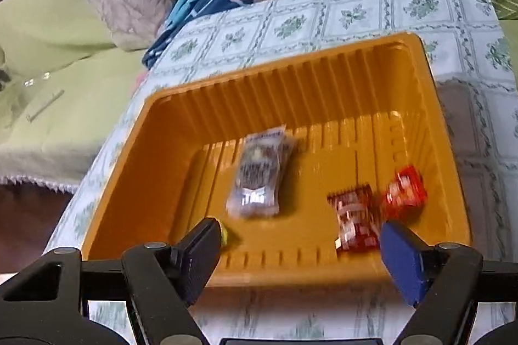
**Question:** In the image, to move the dark red snack packet @ <404, 193> to the orange tray @ <361, 109>, is the direction down or up?
**Answer:** up

**Question:** Does the dark red snack packet @ <404, 193> have a width smaller than 7.4 cm? Write 1 for yes and 0 for no.
**Answer:** 1

